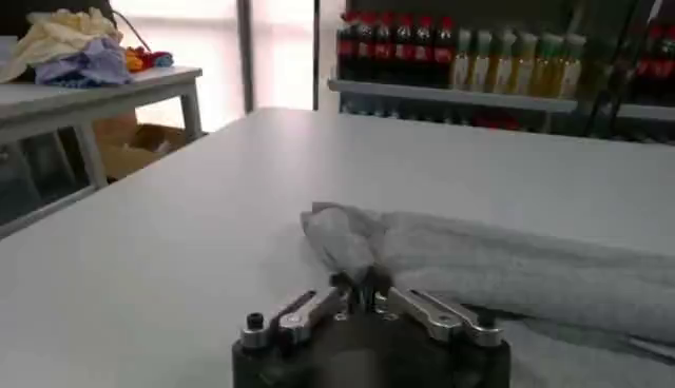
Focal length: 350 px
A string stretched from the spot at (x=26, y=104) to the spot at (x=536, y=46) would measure 1.34 m.
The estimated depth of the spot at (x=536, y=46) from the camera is 1.11 m.
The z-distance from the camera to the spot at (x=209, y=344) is 0.17 m.
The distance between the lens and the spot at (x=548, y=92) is 1.14 m.
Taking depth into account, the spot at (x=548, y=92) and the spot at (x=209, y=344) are 1.30 m apart.
